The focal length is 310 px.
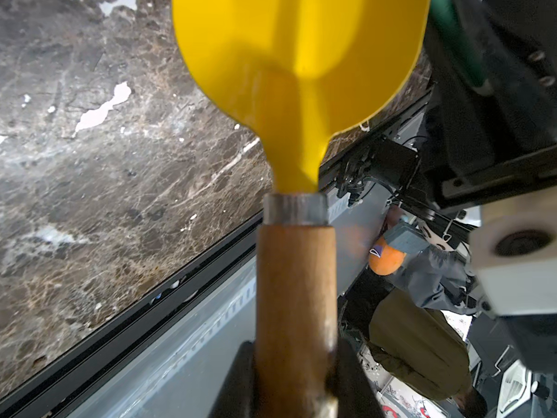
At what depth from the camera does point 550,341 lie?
0.343 feet

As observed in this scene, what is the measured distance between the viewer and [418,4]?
3.12 inches

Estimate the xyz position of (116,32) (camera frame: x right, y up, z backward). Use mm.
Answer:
(-73, 75, -135)

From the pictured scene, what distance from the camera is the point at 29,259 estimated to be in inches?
6.21

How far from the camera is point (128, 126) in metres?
0.16

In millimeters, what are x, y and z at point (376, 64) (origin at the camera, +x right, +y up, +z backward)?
(29, 40, -87)

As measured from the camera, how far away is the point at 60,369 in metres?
0.21

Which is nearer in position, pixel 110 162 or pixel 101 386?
pixel 110 162

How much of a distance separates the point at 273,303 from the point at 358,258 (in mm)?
800

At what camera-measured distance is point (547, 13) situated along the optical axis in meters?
0.51

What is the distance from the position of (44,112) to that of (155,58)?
5.5cm

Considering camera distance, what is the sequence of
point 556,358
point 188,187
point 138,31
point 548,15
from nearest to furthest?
point 556,358, point 138,31, point 188,187, point 548,15

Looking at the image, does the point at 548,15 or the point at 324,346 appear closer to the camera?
the point at 324,346

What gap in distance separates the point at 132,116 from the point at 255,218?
17.1 centimetres

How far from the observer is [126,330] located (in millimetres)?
241

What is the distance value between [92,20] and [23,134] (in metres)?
0.05

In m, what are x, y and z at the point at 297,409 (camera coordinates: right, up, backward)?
(0.005, -0.042, -0.075)

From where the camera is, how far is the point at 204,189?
233mm

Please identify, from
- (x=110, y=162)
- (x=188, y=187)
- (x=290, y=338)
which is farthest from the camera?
(x=188, y=187)

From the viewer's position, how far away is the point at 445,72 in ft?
0.46

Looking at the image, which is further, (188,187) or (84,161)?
(188,187)

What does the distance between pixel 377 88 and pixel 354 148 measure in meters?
0.37

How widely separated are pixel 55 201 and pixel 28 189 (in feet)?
0.04
